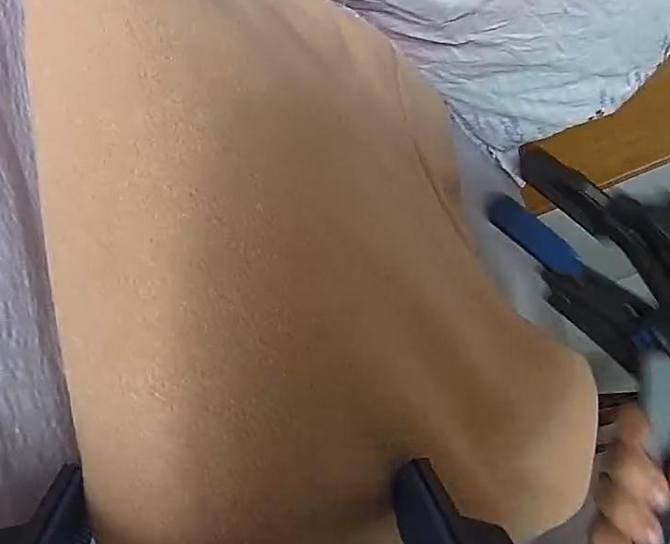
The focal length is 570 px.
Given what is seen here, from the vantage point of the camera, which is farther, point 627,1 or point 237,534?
point 627,1

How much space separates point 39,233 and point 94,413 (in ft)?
0.164

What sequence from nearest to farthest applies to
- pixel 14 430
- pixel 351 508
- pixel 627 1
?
pixel 14 430 → pixel 351 508 → pixel 627 1

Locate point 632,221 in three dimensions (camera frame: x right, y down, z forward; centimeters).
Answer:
(12.9, -2.4, 22.5)

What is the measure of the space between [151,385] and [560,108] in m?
0.468

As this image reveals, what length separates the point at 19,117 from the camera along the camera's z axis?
0.434ft

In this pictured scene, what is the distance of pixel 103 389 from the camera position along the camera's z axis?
0.107 meters

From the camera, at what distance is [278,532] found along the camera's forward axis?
4.54 inches

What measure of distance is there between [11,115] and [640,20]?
43.2 cm

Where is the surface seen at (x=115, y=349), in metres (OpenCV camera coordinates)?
(-0.044, 0.015, 0.109)

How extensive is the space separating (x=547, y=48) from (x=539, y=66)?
0.087ft

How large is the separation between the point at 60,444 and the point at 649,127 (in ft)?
6.295

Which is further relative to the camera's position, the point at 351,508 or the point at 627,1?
the point at 627,1

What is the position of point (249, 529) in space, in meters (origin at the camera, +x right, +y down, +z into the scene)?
(-0.017, 0.054, 0.111)

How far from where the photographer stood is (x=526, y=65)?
40.2 cm

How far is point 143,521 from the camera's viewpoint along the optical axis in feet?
0.331

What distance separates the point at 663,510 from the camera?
8.13 inches

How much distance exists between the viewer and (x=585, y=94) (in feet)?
1.494

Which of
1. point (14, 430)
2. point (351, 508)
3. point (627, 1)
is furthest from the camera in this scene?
point (627, 1)

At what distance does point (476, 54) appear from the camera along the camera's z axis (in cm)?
38.9

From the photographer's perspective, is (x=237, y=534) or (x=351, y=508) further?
(x=351, y=508)

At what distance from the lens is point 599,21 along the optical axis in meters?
0.357
